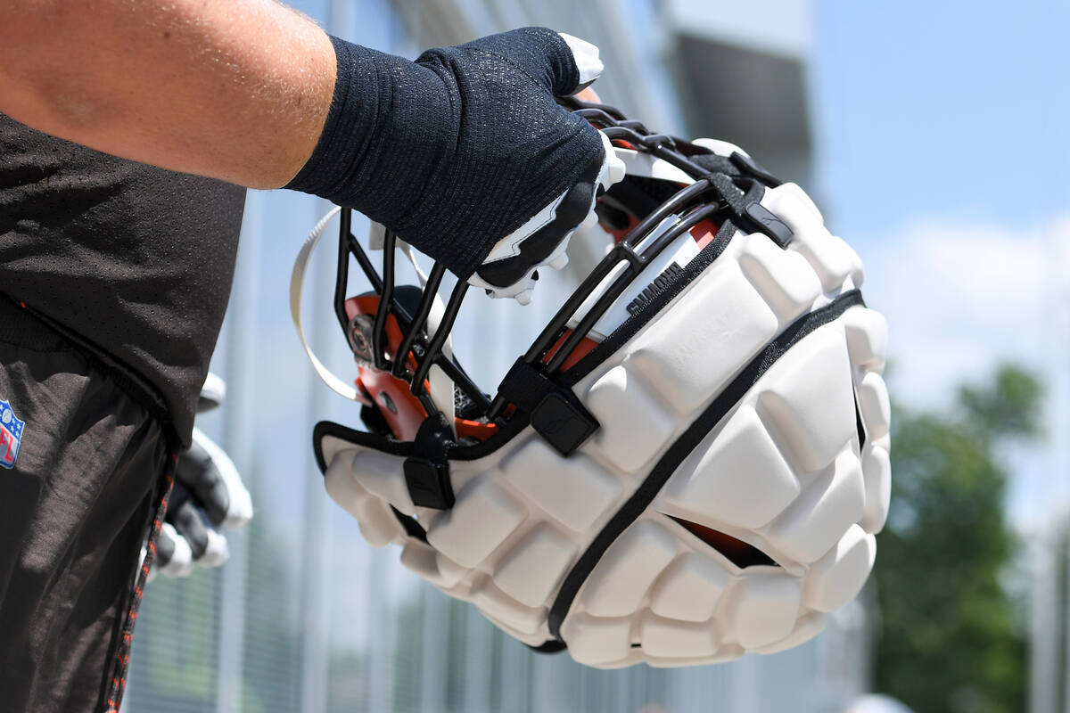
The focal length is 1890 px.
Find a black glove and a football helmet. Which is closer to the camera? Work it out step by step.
Black glove: pixel (466, 150), depth ≈ 93.2 cm
Football helmet: pixel (633, 423), depth ≈ 103.2 cm
Compare the depths: 93.2 < 103.2
Answer: black glove
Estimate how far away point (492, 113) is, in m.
0.940
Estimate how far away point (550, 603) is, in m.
1.113
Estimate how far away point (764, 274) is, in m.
1.053
